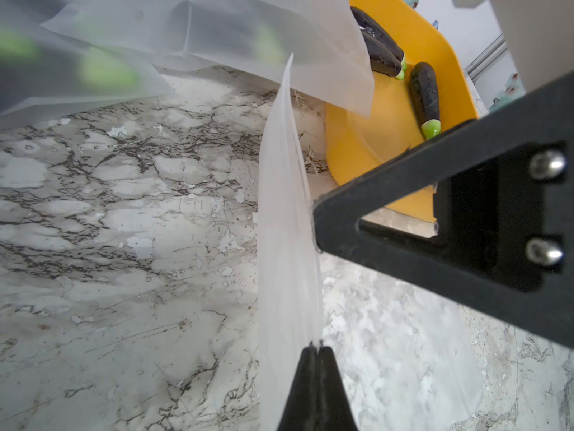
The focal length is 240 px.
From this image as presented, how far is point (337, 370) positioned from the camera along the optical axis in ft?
0.259

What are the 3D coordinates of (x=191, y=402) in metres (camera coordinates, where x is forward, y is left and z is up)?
(0.157, 0.059, -0.109)

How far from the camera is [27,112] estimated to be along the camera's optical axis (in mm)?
186

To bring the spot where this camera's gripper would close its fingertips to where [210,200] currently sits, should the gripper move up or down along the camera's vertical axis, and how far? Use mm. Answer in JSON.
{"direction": "up", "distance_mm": 64}

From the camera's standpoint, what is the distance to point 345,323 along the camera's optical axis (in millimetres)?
215

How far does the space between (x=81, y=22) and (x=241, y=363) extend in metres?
0.246

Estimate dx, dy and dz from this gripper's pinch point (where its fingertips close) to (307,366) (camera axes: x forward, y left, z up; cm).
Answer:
(-1.3, 0.3, 0.4)

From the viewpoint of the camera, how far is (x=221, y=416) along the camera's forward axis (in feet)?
0.524

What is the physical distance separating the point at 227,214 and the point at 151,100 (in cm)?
11.5

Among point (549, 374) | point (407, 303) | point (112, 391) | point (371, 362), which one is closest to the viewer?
point (112, 391)

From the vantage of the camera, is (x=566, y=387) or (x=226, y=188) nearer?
(x=226, y=188)

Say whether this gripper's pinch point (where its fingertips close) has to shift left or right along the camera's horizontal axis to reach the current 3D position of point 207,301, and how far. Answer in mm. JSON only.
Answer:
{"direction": "left", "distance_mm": 67}

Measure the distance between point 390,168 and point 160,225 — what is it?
0.567 ft

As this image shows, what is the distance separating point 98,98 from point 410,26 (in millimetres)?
456

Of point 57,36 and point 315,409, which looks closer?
point 315,409

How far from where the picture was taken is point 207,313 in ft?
0.585

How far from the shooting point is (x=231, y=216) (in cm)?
21.2

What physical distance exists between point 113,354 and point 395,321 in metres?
0.232

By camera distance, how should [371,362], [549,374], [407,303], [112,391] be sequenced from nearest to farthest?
[112,391], [371,362], [407,303], [549,374]

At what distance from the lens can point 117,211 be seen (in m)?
0.182

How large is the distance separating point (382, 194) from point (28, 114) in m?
0.241

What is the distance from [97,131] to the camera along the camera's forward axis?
0.198 metres

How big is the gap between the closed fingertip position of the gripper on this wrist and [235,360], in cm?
10.2

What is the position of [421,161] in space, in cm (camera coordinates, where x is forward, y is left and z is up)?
(6.3, -3.7, 1.4)

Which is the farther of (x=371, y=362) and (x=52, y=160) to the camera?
(x=371, y=362)

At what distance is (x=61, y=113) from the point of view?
193 millimetres

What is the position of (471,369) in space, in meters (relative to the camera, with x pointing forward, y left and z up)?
(0.254, -0.213, -0.166)
